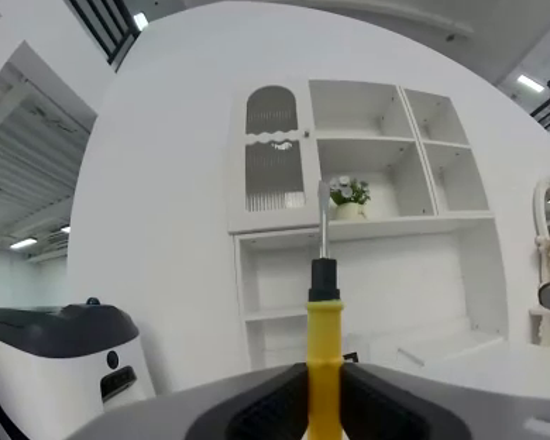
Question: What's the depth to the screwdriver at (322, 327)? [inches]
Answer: ~3.8 in

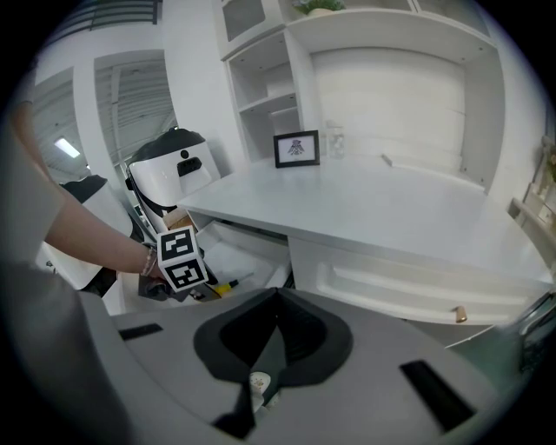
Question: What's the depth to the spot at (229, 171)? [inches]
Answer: ~39.5 in

